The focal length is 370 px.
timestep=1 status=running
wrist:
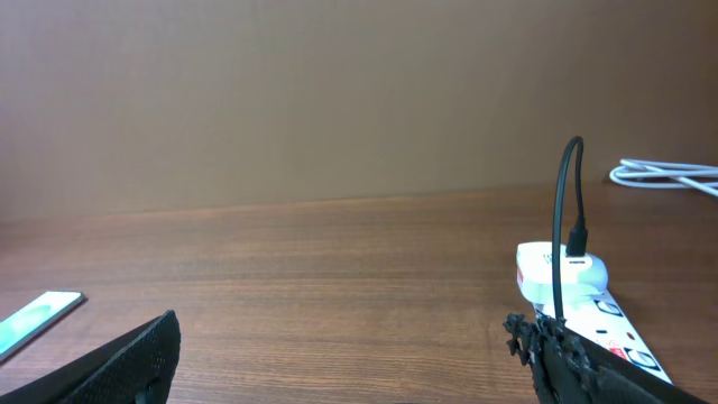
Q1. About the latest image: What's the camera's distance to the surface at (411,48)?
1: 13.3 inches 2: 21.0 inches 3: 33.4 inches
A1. 2

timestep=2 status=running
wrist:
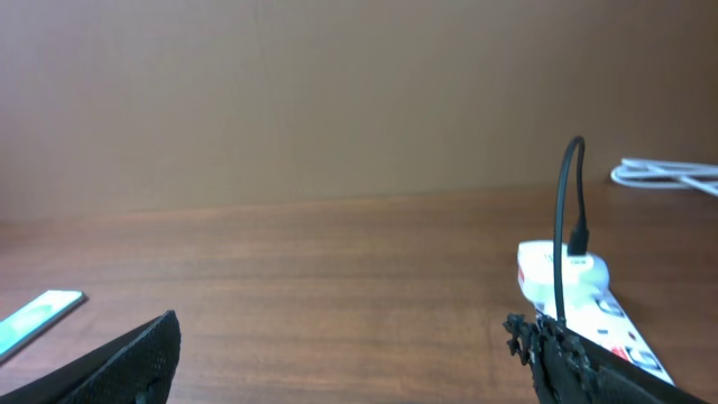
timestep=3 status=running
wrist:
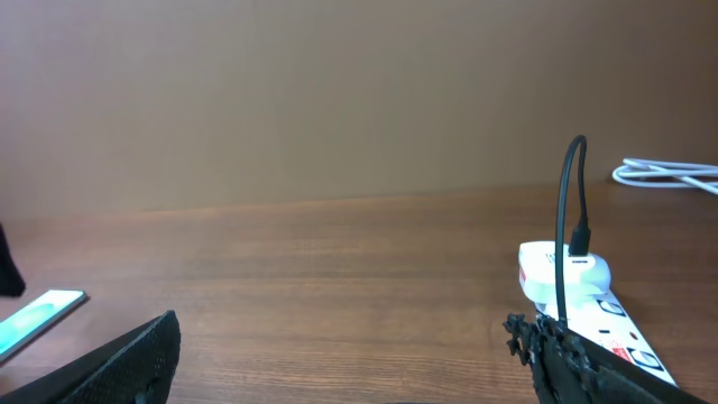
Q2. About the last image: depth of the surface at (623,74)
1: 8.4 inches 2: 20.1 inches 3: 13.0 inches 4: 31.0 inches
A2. 2

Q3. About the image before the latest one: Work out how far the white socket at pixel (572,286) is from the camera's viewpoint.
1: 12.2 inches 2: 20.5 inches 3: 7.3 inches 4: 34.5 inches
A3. 1

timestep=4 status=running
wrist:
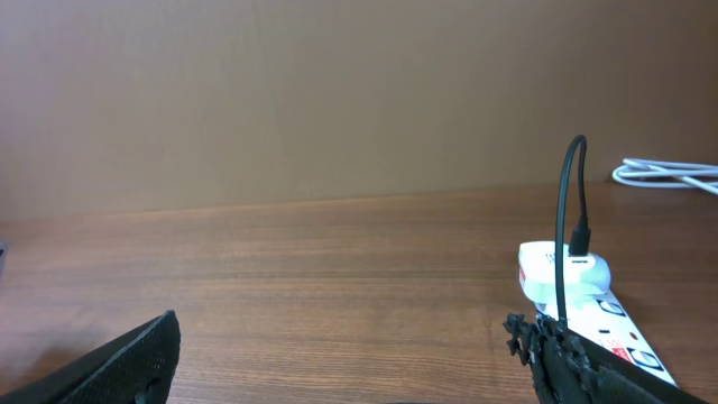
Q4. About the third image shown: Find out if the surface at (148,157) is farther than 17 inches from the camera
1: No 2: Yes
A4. 2

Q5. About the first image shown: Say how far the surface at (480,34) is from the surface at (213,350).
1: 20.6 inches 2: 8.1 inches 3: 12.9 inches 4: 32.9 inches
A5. 1

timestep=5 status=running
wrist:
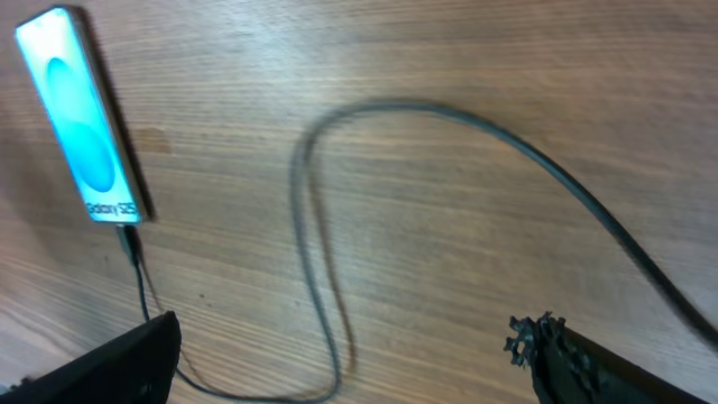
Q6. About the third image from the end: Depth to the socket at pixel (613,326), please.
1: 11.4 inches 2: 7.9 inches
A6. 1

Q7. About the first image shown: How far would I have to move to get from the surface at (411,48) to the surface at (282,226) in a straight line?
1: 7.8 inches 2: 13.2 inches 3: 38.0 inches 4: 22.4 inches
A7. 2

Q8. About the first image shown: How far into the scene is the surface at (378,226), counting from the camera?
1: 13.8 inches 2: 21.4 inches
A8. 2

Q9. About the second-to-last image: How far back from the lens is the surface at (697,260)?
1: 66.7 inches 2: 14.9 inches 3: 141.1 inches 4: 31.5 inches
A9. 2

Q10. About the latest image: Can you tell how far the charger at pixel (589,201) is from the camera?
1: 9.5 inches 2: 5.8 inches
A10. 2

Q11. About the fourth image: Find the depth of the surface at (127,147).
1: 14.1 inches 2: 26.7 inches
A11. 2

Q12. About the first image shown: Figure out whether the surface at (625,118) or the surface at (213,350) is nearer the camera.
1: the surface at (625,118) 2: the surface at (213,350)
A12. 2

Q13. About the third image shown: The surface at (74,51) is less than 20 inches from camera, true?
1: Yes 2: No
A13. 2

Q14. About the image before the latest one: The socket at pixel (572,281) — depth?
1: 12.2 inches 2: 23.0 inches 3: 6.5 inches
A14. 1

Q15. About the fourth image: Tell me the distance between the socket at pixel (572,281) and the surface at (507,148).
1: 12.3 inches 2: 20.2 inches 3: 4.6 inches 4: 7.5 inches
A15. 1

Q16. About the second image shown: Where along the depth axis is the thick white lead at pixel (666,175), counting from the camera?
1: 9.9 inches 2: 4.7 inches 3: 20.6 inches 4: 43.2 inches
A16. 3

